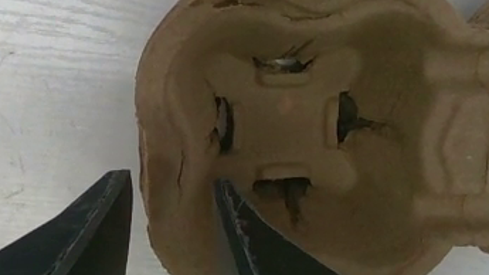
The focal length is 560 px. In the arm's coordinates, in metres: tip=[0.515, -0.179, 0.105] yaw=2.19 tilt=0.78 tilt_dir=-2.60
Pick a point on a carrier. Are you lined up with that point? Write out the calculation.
Carrier: pixel (404, 145)
Going straight down, the gripper lands at: (168, 173)
Offset right in the picture ≈ 0.081 m
Offset up in the picture ≈ 0.006 m
Picture right, in the arm's axes = (cos(yaw), sin(yaw)) = (cos(2.19), sin(2.19)) = (-0.580, 0.814)
Picture up, in the arm's axes = (-sin(yaw), cos(yaw)) = (-0.814, -0.580)
Move = offset right × picture right + offset up × picture up = 0.081 × (-0.580, 0.814) + 0.006 × (-0.814, -0.580) = (-0.052, 0.062) m
Target = tip + move = (0.515, -0.179) + (-0.052, 0.062) = (0.463, -0.117) m
Distance to move = √((-0.052)² + 0.062²) = 0.081 m
Lined up (within 0.02 m)? 0.081 ≥ 0.02, so no
